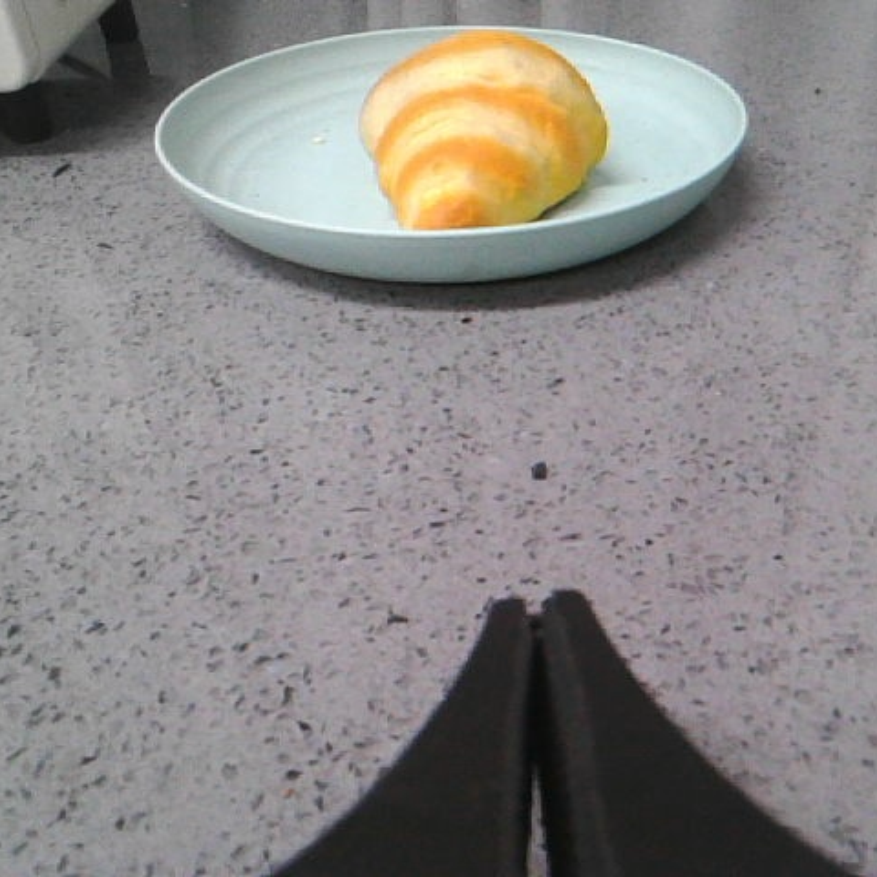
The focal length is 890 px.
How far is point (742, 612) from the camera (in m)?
0.17
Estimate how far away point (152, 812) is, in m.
0.14
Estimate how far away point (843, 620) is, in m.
0.17
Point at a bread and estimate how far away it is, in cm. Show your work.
Position in the image: (485, 126)
Edge pixels: (376, 172), (592, 91)
Size in pixels = sqrt((592 - 376)^2 + (172 - 91)^2) = 231 px
Real size ≈ 7.7 cm
Distance = focal length * real size / size in pixels = 890 * 7.7 / 231 = 29.7 cm
